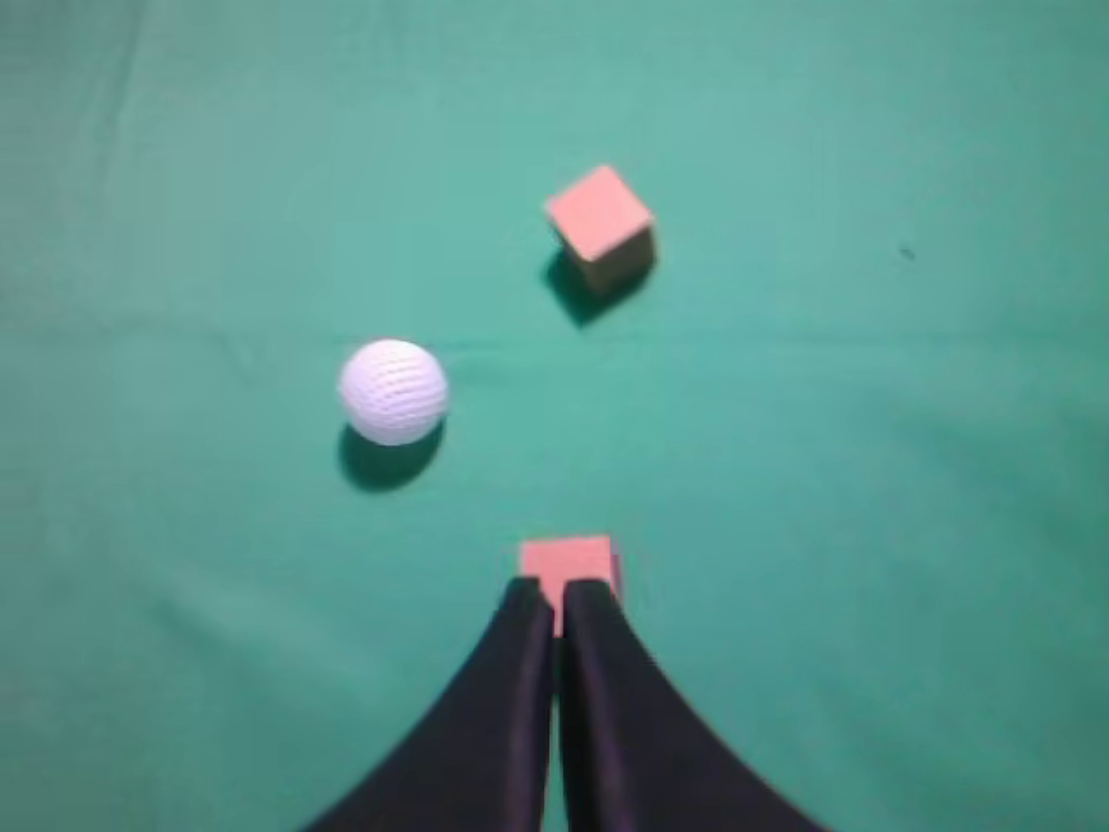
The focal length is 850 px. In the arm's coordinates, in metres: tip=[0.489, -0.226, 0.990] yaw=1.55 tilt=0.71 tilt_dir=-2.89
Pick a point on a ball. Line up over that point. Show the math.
Ball: pixel (394, 390)
Where the gripper would land: (666, 587)
Offset right in the image ≈ -0.094 m
Offset up in the image ≈ 0.071 m
Image right, in the arm's axes = (cos(yaw), sin(yaw)) = (cos(1.55), sin(1.55)) = (0.021, 1.000)
Image up, in the arm's axes = (-sin(yaw), cos(yaw)) = (-1.000, 0.021)
Move = offset right × image right + offset up × image up = -0.094 × (0.021, 1.000) + 0.071 × (-1.000, 0.021) = (-0.073, -0.093) m
New position = tip + move = (0.489, -0.226) + (-0.073, -0.093) = (0.416, -0.319) m
Length of the move = √((-0.073)² + (-0.093)²) = 0.118 m
Lined up before the move (within 0.02 m)? 0.118 ≥ 0.02, so no
